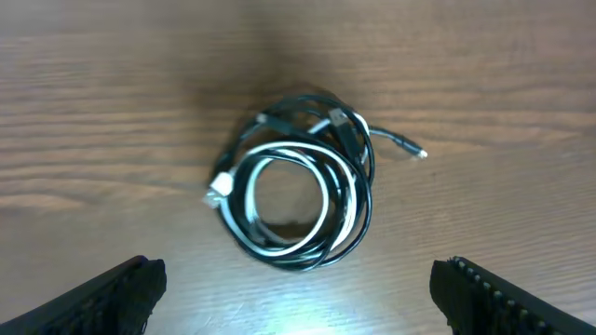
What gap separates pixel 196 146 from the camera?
0.245 m

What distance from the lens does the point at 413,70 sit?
0.277 meters

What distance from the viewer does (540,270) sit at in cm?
27.3

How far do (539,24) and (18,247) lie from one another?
19.68 inches

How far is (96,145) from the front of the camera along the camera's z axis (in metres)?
0.235

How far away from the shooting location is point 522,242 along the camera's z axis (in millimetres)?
274

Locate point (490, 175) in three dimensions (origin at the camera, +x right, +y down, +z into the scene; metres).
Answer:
(0.175, 0.007, 0.277)

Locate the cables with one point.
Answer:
[298,190]

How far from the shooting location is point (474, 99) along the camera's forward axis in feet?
0.928

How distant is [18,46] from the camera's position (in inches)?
9.29

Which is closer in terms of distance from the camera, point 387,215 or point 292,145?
point 292,145

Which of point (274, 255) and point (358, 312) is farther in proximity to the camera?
point (358, 312)

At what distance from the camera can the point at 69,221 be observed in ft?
0.746

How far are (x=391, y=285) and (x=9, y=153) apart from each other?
318mm

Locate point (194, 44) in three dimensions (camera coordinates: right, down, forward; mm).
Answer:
(-90, -104, 254)

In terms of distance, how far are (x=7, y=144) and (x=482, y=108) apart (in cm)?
40.0

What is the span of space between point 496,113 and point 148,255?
0.330 meters

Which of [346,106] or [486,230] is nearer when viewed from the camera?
[346,106]
